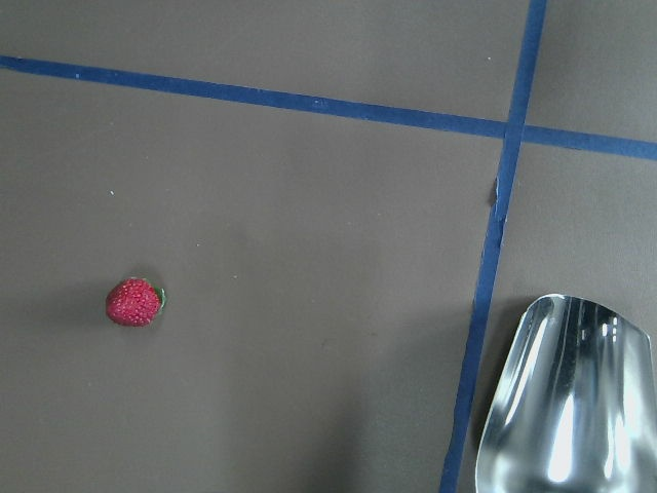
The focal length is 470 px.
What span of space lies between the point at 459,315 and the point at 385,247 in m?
0.063

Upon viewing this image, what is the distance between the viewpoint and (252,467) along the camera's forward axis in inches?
12.37

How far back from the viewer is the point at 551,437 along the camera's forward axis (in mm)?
272

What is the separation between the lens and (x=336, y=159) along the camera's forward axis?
301mm

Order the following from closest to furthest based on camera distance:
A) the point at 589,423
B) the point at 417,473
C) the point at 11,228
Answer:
the point at 589,423
the point at 417,473
the point at 11,228

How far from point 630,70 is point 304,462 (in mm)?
314

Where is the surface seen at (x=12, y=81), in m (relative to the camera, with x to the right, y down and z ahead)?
(-0.218, -0.112, 0.324)

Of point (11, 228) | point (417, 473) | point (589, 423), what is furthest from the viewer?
point (11, 228)

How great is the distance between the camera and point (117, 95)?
1.037ft

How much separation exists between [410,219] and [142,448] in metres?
0.237

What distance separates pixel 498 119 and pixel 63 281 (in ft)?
1.000

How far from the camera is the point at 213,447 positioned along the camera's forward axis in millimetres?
317

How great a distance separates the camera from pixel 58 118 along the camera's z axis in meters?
0.322

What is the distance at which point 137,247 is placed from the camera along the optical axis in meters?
0.318

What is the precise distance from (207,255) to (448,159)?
16.5 centimetres

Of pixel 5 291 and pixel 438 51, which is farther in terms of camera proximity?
pixel 5 291

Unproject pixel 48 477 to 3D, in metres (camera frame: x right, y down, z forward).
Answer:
(-0.198, 0.163, 0.332)

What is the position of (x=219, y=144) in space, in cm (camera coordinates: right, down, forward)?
(-7.2, -6.6, 30.9)

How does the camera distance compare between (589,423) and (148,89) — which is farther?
(148,89)

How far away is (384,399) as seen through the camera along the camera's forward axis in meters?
0.302

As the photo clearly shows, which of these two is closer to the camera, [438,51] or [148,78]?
[438,51]

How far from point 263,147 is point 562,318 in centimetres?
21.0

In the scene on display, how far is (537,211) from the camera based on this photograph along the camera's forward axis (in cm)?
28.7
